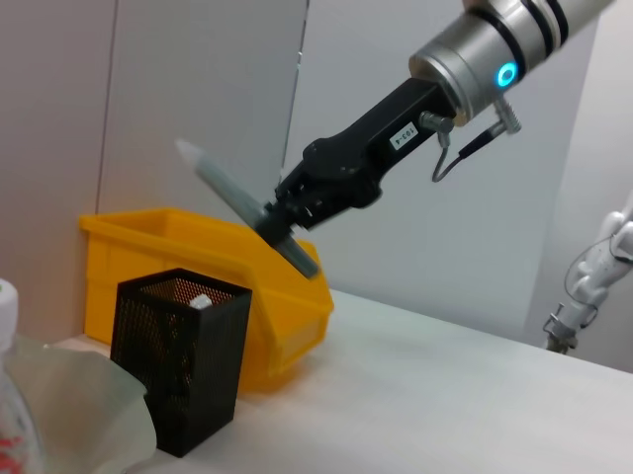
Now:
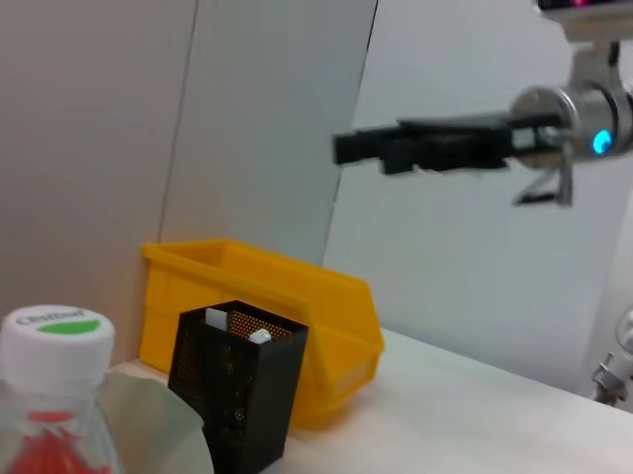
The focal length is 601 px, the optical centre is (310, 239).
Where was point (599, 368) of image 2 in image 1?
[550, 319]
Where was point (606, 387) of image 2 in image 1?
[557, 336]
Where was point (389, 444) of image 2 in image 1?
[340, 401]
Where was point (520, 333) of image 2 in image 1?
[469, 287]
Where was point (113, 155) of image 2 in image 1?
[39, 123]
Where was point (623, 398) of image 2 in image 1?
[573, 346]
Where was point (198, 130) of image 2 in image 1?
[131, 95]
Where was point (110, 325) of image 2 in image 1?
[12, 289]
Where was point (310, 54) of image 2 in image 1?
[247, 14]
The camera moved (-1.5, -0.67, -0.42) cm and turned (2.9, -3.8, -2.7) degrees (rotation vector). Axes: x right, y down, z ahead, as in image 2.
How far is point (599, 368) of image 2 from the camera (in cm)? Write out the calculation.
Same point in image 1: (550, 319)
Lens distortion: small
With the camera's turn undone = (550, 319) rotated by (-2.9, 3.8, 2.7) degrees = (595, 366)
Disparity in x = 595 - 599 = -4 px, too small to triangulate
Estimated depth: about 199.2 cm
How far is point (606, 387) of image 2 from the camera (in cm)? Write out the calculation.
Same point in image 1: (557, 336)
Lens distortion: small
With the camera's turn undone = (557, 336) rotated by (-2.9, 3.8, 2.7) degrees = (602, 384)
Disparity in x = 602 - 606 = -4 px, too small to triangulate
Estimated depth: about 194.6 cm
